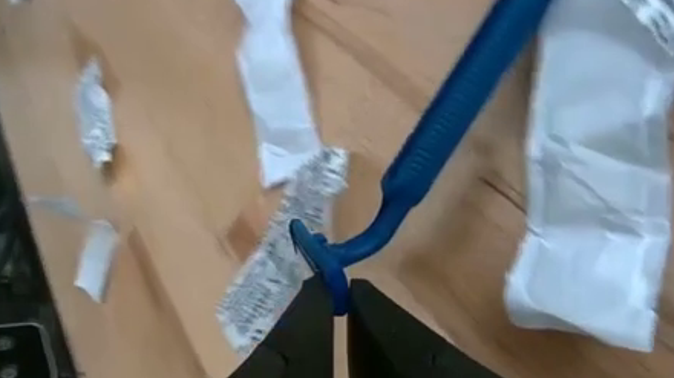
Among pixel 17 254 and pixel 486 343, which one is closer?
pixel 486 343

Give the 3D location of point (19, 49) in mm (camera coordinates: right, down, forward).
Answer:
(-258, -113, 385)

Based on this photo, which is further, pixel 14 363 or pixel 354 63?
pixel 14 363

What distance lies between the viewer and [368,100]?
0.511ft

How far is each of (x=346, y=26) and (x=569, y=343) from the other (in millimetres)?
113

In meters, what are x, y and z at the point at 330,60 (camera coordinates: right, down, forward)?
(-0.003, -0.043, 0.168)

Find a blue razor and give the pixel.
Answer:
(471, 77)

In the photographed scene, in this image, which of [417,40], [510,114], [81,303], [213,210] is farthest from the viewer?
[81,303]

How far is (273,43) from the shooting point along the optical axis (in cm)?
18.1

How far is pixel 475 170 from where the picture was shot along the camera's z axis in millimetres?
131

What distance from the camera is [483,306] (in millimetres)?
124

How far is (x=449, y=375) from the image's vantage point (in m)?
0.07

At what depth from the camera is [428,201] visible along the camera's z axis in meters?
0.14

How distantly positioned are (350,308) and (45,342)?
241mm

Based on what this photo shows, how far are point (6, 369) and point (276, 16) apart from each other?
21.8 centimetres

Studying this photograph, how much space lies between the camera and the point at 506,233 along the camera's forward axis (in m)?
0.12

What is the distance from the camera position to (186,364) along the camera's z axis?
19.5cm

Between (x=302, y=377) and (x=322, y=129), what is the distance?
0.370ft
